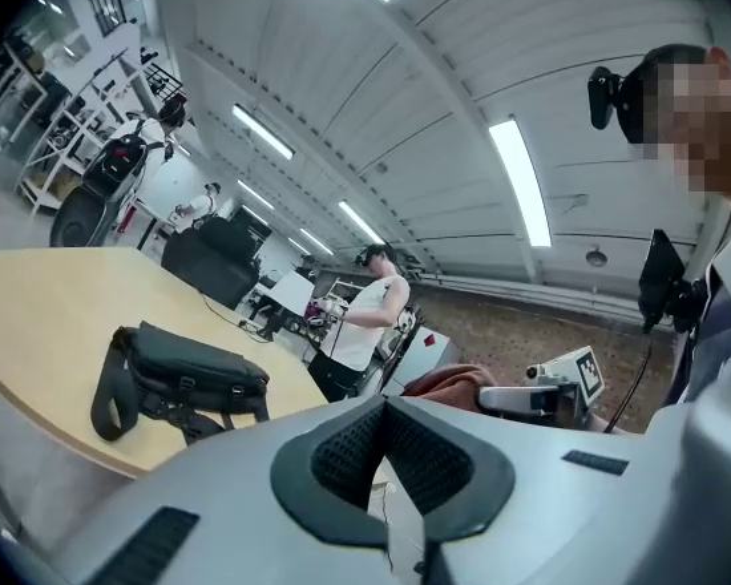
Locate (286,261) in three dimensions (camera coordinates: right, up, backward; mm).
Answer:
(-2006, 795, -4942)

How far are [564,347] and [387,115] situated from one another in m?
3.27

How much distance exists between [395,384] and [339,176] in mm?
3019

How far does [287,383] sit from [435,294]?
3.37 metres

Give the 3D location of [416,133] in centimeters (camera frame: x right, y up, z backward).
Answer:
(48.3, 160.5, -168.4)

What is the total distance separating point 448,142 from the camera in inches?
62.24

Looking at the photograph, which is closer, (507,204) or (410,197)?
(507,204)

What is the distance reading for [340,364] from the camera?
3.247 feet

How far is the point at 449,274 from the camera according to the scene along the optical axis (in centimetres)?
373.2

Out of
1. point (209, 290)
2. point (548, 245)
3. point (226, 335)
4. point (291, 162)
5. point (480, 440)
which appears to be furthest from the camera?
point (291, 162)

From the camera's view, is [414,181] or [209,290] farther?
[414,181]

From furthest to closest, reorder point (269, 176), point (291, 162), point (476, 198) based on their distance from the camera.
1. point (269, 176)
2. point (291, 162)
3. point (476, 198)

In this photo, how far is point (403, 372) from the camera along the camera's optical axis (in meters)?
2.53

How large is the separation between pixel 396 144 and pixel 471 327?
2660 millimetres

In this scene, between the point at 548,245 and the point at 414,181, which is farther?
the point at 414,181

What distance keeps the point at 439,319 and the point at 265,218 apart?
4781 mm

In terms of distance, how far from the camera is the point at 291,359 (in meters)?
0.89

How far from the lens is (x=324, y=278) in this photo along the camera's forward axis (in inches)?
208.29

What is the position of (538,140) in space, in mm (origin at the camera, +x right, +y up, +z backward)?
(1300, 1201, -1007)

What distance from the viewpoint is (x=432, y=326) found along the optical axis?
3.25 metres

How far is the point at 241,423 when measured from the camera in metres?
0.32

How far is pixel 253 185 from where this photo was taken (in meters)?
4.46

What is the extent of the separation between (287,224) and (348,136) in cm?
330.0
